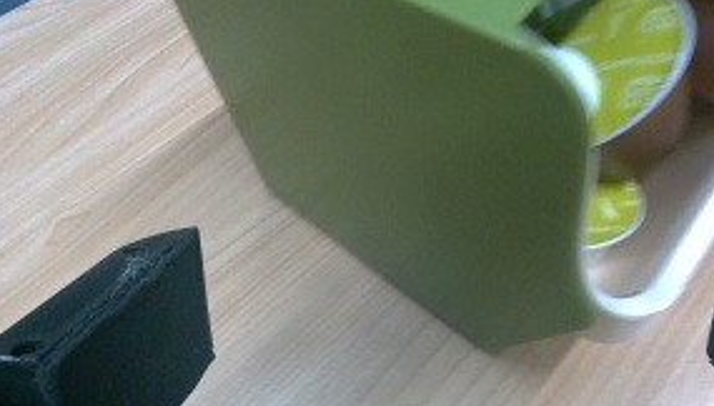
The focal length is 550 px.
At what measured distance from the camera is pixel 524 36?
0.273 feet

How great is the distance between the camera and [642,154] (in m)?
0.14

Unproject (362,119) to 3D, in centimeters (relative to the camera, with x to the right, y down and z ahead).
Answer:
(0.2, -2.0, 13.4)

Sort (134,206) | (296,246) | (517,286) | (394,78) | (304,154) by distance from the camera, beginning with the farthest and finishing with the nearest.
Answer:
1. (134,206)
2. (296,246)
3. (304,154)
4. (517,286)
5. (394,78)

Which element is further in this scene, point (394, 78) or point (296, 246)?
point (296, 246)

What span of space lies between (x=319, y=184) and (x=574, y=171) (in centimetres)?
11.0

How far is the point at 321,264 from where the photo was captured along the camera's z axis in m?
0.22

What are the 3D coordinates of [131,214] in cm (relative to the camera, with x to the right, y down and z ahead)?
(-9.9, 0.6, 25.2)

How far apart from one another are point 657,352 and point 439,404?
0.250ft

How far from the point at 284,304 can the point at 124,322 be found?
0.14m

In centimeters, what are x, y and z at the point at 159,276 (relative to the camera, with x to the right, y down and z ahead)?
(-2.7, 1.0, 7.7)

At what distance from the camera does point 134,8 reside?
353mm

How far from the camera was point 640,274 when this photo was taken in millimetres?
129

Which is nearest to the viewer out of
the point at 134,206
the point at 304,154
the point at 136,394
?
the point at 136,394

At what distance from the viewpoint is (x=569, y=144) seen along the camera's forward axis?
8.7 centimetres

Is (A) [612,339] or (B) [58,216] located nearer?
(A) [612,339]

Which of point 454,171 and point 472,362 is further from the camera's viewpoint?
point 472,362

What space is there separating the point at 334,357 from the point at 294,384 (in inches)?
0.66

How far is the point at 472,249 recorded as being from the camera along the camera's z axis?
137 millimetres

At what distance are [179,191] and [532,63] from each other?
0.20m

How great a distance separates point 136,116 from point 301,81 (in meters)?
0.18

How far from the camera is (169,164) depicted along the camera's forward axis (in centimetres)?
26.7

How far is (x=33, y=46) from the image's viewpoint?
1.134 feet
